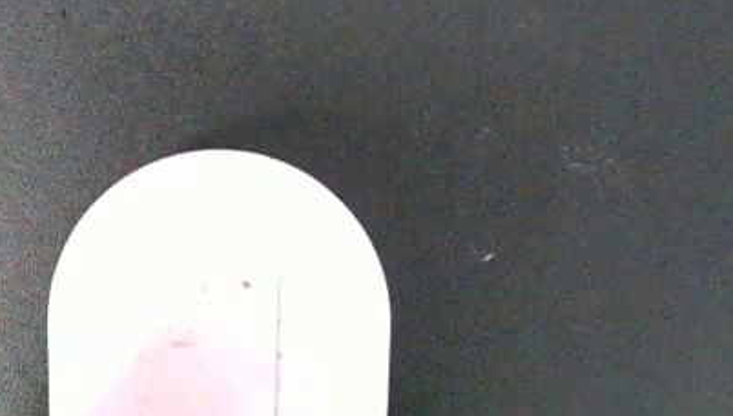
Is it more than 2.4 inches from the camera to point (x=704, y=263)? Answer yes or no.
Yes.
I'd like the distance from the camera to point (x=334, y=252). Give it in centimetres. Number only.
9.2
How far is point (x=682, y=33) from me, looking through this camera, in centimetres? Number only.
11.2
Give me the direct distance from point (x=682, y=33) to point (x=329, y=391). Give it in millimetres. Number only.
66
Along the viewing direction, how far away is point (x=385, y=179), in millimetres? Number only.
107
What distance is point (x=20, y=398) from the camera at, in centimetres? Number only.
10.2
